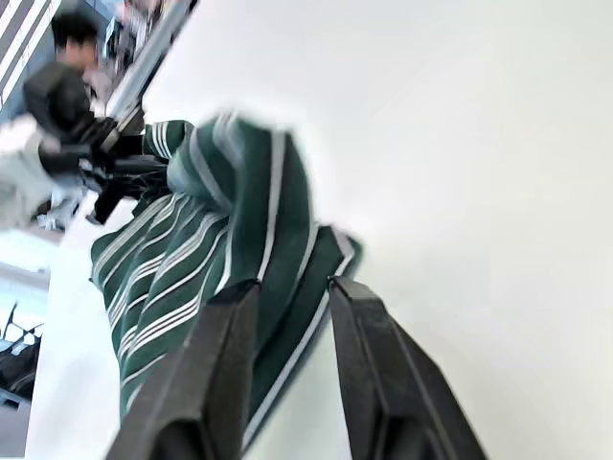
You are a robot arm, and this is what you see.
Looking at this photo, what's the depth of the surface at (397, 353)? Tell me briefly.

Estimated at 2.5 inches.

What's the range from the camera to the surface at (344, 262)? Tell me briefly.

I'd say 4.9 inches.

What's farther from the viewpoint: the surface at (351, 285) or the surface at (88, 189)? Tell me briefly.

It would be the surface at (88, 189).

